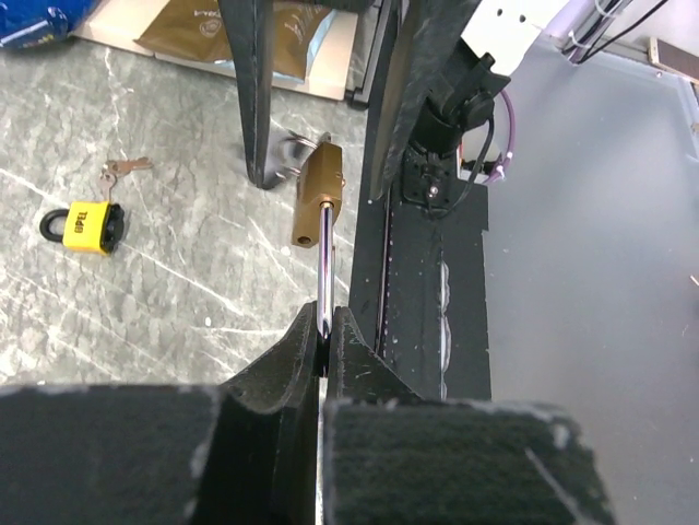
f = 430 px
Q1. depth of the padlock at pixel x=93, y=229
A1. The depth is 15.2 in.

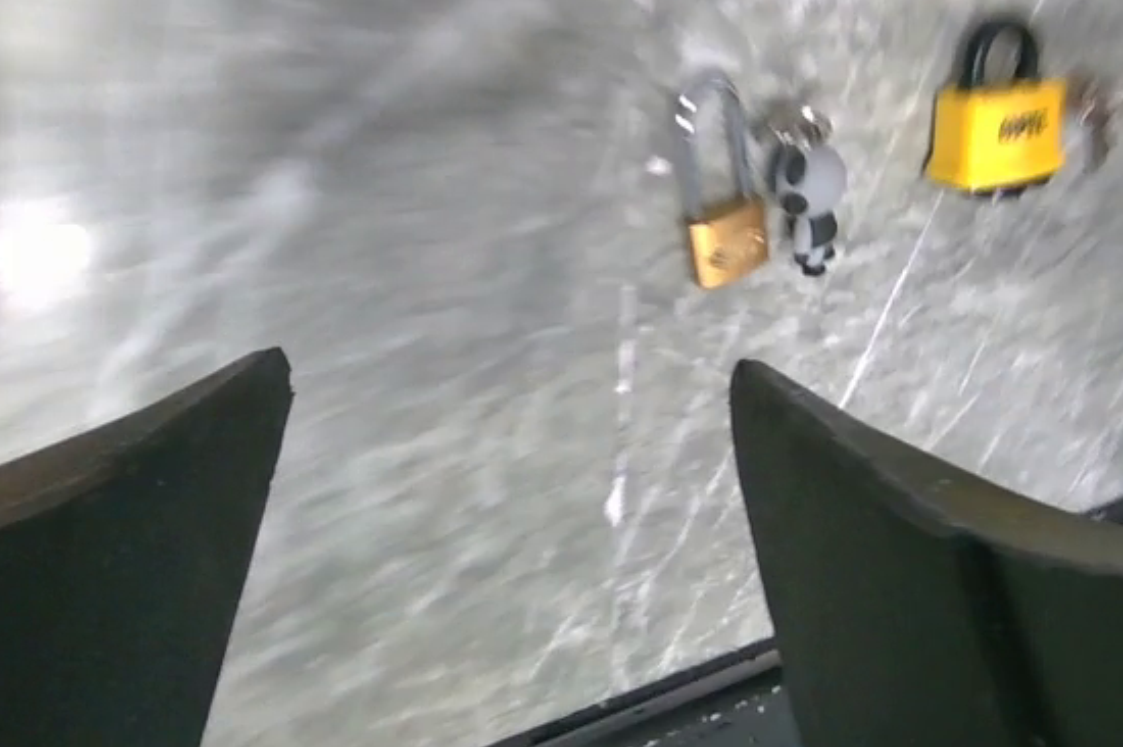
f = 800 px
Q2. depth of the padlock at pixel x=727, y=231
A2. The depth is 11.1 in.

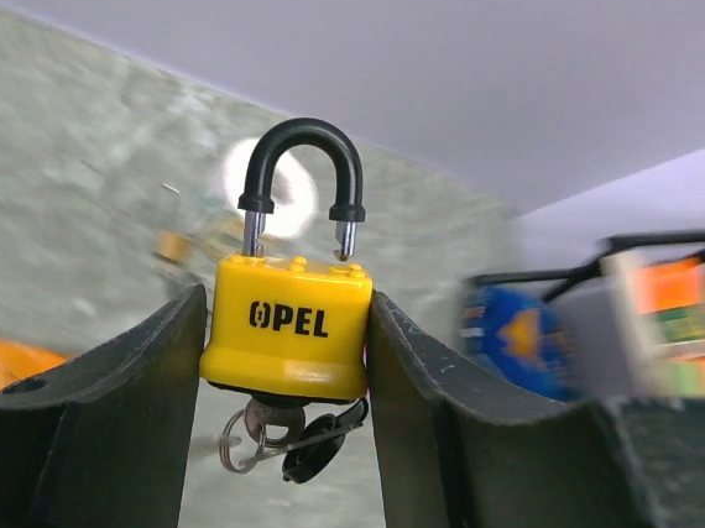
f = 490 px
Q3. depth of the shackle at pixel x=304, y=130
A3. The depth is 5.3 in.

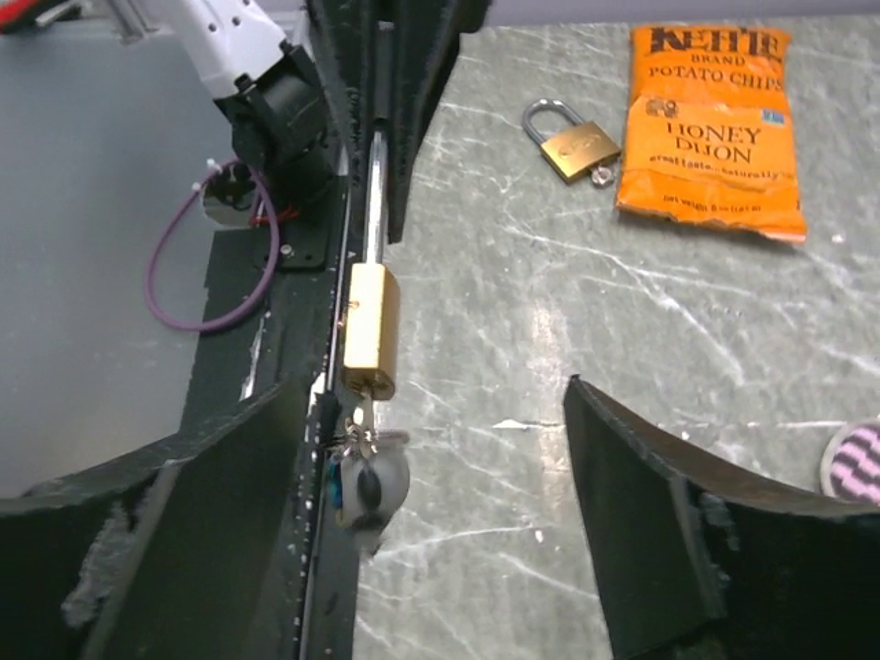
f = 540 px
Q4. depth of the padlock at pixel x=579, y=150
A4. The depth is 21.6 in.

